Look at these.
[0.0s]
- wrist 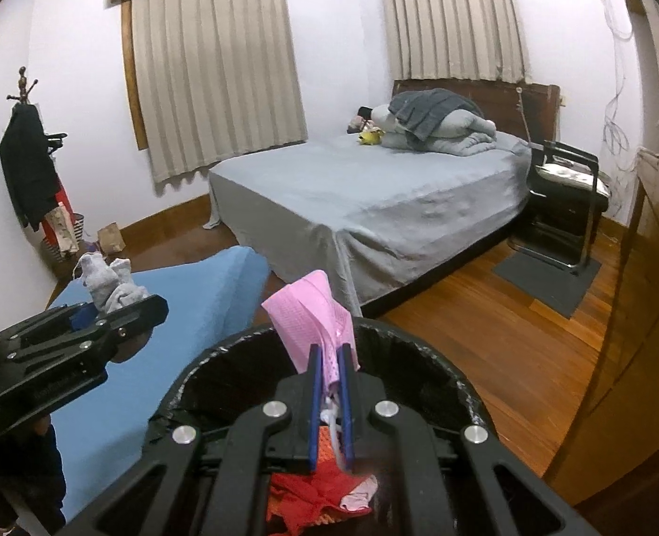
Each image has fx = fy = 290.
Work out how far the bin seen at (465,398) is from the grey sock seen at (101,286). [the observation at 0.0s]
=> about 305 mm
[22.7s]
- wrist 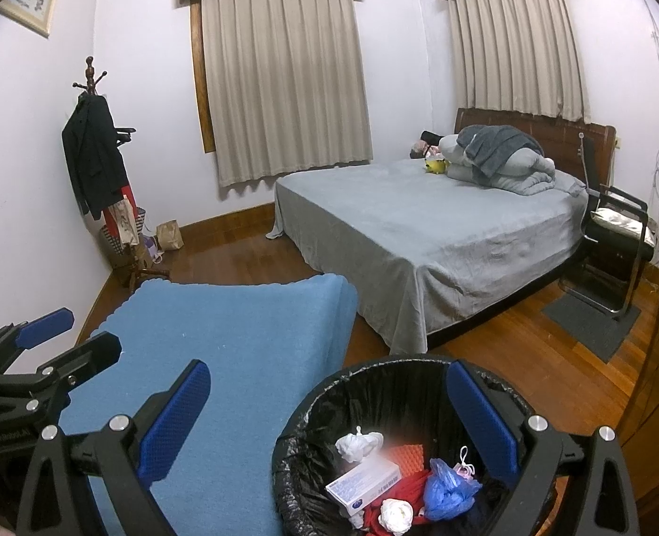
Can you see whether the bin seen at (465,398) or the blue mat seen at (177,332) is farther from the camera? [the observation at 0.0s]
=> the blue mat
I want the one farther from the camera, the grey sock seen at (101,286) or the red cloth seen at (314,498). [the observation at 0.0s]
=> the red cloth
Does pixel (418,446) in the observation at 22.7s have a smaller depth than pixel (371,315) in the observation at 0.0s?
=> yep
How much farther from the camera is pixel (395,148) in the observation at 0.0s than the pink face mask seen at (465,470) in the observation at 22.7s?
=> 1467 mm
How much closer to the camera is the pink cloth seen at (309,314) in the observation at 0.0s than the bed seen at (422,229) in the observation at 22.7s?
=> 843 mm
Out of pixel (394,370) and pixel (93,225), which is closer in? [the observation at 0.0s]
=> pixel (394,370)
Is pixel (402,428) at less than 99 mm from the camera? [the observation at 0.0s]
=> yep
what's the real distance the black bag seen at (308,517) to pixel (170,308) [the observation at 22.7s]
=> about 577 mm
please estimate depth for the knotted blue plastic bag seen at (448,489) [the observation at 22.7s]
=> about 282 mm
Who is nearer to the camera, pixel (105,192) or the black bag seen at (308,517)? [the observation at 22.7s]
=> the black bag seen at (308,517)
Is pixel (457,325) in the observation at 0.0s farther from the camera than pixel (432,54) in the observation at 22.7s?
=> nope
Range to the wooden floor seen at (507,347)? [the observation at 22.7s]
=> about 1014 mm
